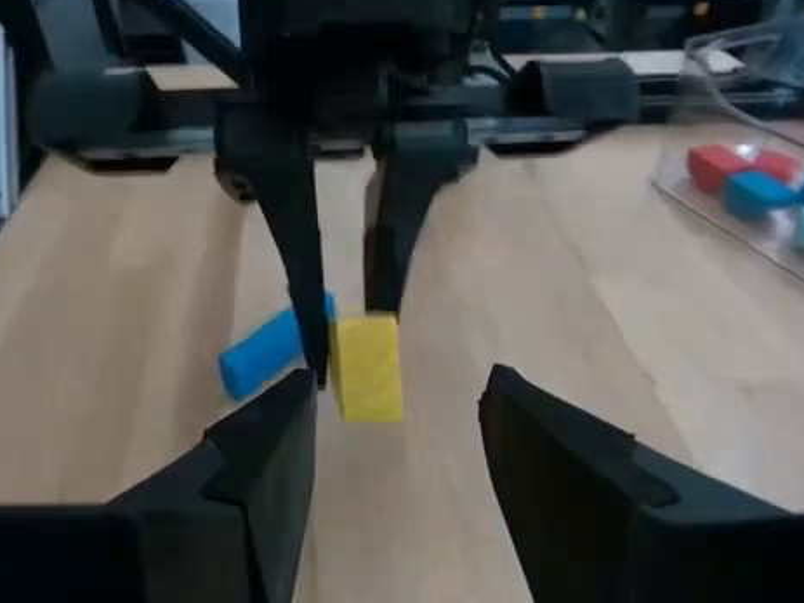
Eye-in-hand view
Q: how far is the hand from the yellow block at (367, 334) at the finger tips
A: 4.6 cm, roughly.
